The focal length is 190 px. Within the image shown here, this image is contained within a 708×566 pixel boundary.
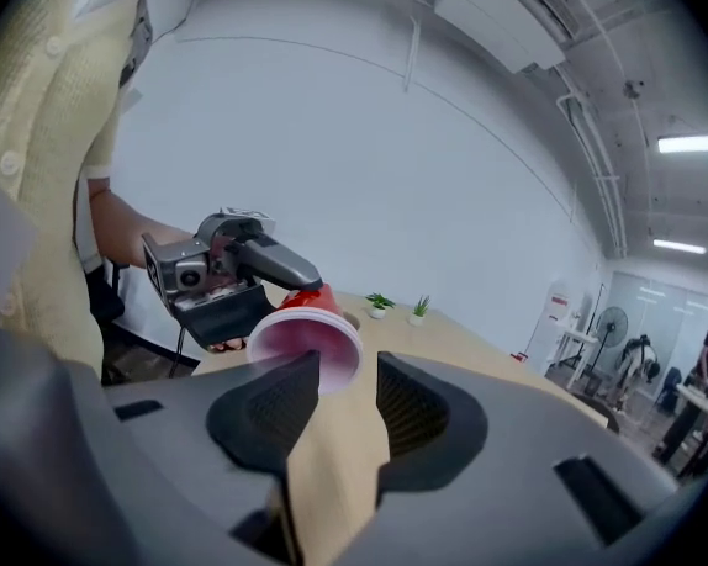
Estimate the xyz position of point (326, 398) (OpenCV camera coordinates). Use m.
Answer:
(-0.044, 0.192, 0.283)

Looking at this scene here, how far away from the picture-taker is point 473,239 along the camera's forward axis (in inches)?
45.04

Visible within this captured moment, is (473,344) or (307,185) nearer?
(473,344)

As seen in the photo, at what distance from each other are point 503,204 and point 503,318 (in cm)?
101.0

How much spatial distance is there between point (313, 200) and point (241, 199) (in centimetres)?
36.2

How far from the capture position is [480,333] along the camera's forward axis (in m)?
1.402

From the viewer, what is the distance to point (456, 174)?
39.32 inches

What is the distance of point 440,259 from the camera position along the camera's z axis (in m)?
1.111

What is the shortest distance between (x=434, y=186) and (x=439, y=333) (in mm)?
834

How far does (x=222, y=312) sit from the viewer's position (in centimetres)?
16.4

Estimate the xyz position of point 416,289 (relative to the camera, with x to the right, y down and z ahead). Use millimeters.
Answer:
(381, 41, 1114)

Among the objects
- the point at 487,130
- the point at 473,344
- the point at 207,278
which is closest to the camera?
the point at 207,278

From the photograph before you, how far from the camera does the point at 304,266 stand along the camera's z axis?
0.488 feet

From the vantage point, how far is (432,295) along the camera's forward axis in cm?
115.9

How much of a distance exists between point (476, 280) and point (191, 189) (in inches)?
73.36

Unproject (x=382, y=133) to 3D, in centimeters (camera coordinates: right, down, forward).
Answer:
(16.8, -81.7, 83.3)

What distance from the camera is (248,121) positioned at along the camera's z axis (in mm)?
650

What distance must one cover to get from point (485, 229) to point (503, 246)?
27.9cm

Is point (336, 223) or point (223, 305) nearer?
point (223, 305)

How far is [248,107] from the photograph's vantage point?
62.6cm

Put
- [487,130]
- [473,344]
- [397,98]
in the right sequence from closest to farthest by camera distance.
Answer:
[473,344], [397,98], [487,130]

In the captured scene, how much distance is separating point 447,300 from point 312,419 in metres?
1.191
